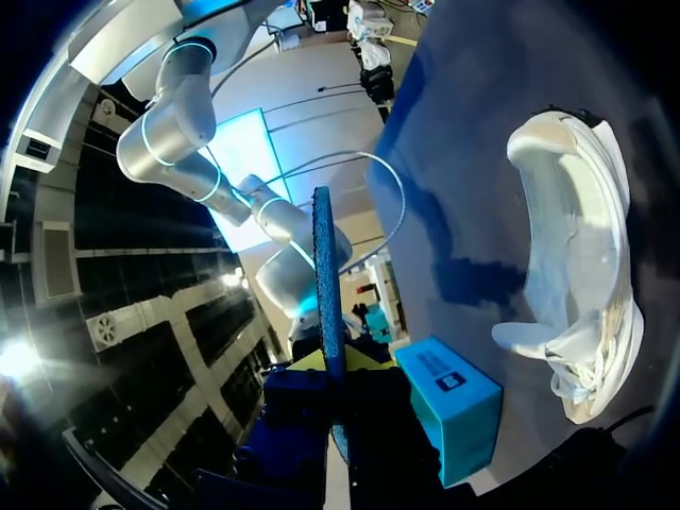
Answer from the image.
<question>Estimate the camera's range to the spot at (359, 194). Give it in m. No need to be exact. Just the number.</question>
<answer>2.11</answer>
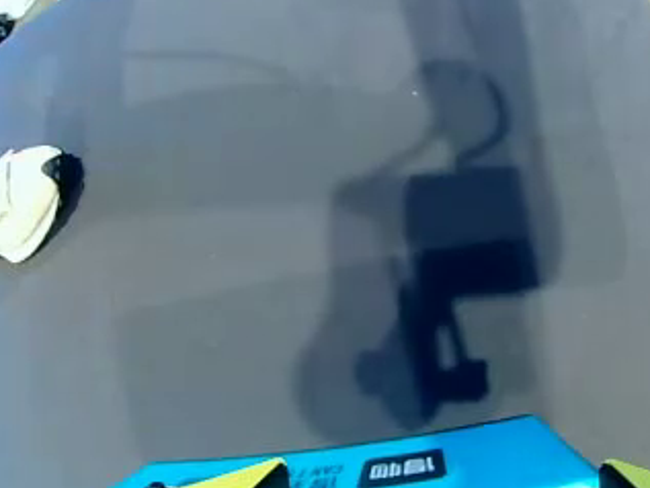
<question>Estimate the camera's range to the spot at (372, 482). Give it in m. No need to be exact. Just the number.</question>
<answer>0.24</answer>
